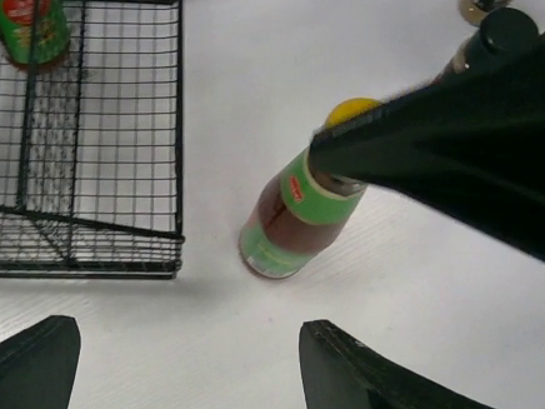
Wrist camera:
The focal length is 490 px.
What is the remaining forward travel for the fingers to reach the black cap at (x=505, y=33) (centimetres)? 23.7 cm
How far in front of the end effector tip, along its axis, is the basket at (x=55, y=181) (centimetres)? 21.0 cm
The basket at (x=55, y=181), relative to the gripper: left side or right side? left
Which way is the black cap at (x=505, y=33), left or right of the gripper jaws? right
